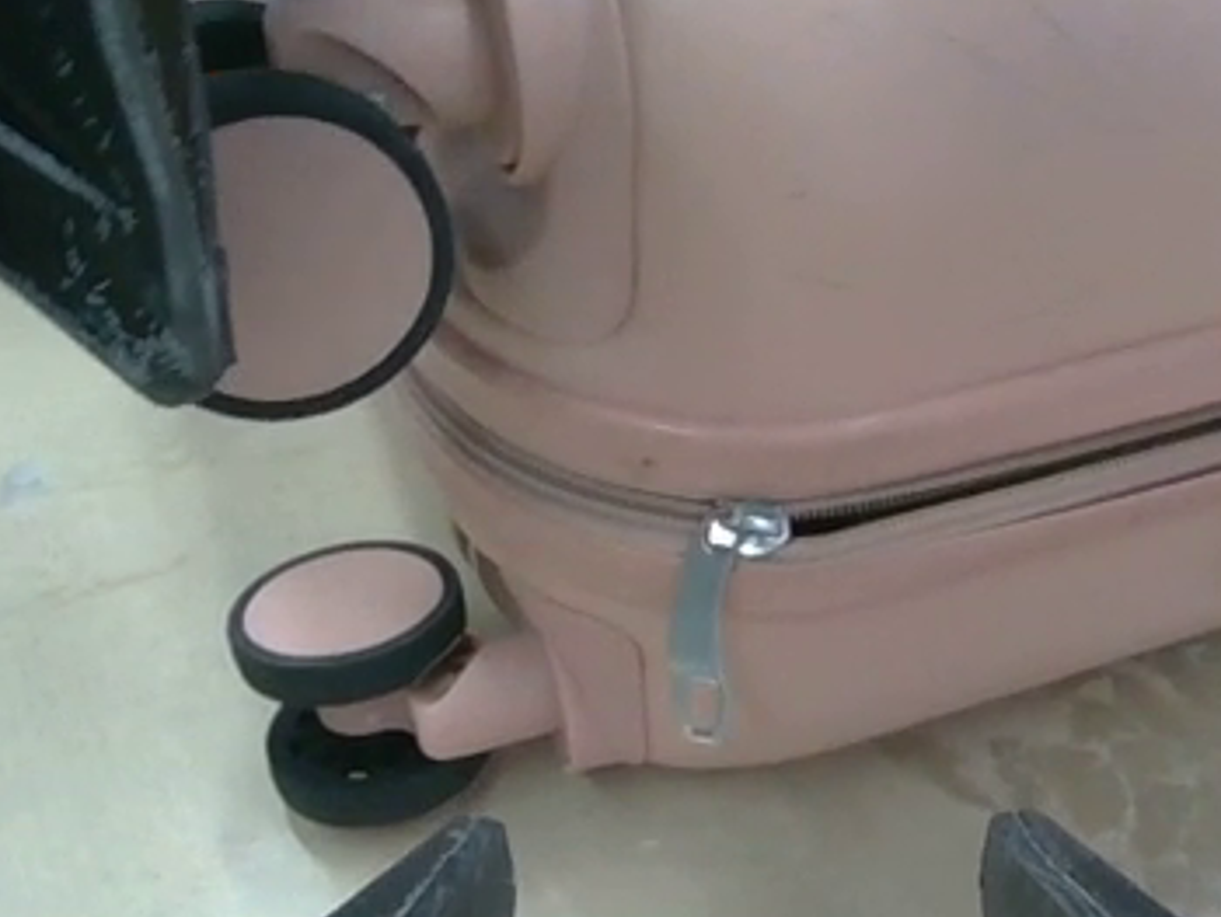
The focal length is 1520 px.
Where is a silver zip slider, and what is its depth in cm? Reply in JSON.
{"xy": [744, 535], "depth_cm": 28.2}
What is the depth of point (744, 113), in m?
0.238
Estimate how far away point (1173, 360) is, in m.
0.290
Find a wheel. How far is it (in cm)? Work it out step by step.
Position in the image: (354, 779)
Opposite edges: (266, 753), (451, 801)
Apparent span = sqrt((451 - 266)**2 + (801 - 753)**2) = 191 px
Physical span ~ 4.6 cm
Depth = focal length * physical span / apparent span = 1520 * 4.6 / 191 = 36.6 cm
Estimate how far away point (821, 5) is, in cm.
23.4
